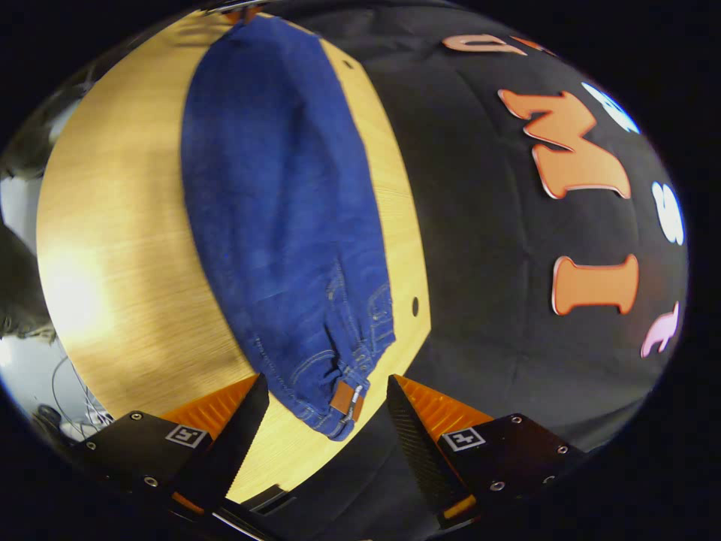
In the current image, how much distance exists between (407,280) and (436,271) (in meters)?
0.177

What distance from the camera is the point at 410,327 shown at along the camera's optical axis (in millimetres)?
588

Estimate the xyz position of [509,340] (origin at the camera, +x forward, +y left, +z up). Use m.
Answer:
(0.603, -0.465, -0.231)

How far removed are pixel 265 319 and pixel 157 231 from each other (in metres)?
0.129

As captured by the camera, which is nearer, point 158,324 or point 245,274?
point 158,324

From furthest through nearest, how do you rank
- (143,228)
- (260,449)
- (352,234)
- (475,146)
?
(475,146)
(352,234)
(260,449)
(143,228)

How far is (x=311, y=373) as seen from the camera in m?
0.243

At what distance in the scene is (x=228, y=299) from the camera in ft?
0.572

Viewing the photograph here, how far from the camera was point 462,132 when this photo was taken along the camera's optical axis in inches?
20.96

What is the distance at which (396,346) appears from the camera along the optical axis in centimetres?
50.3

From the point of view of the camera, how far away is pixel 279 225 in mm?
224

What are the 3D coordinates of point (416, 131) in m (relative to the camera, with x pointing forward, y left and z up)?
(0.608, -0.189, 0.480)

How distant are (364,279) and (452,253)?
0.401 metres

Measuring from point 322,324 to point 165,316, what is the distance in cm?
17.4

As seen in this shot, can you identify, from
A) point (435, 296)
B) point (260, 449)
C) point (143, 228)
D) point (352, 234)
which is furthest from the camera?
point (435, 296)

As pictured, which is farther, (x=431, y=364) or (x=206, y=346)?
(x=431, y=364)

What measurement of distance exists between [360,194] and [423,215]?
349 mm

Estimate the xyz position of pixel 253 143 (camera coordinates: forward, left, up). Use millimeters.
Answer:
(197, 104, 150)

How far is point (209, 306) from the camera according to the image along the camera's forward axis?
16.2cm

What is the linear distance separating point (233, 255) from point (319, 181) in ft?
0.553

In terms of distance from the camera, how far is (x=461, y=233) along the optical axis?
0.634 metres

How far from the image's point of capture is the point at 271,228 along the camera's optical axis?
0.706 ft

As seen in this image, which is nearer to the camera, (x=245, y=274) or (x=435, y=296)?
(x=245, y=274)
